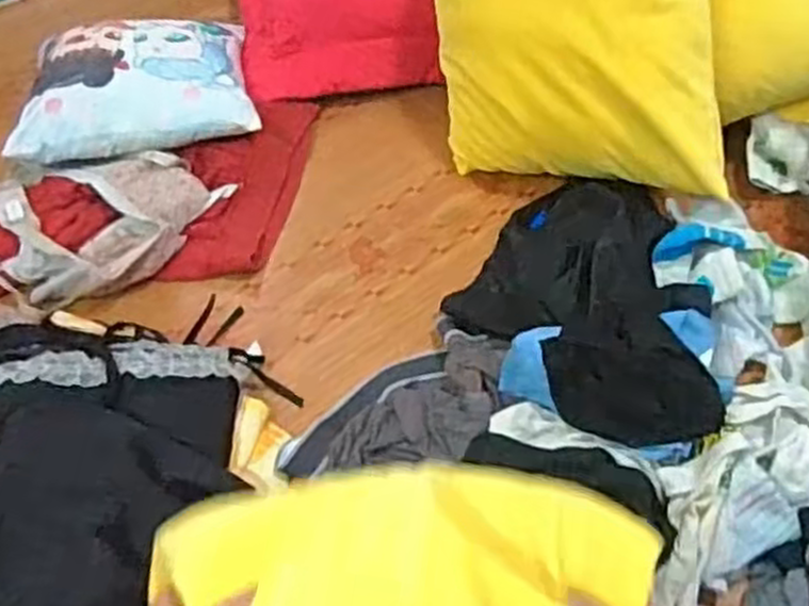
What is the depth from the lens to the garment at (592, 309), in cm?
83.0
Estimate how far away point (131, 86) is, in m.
1.02
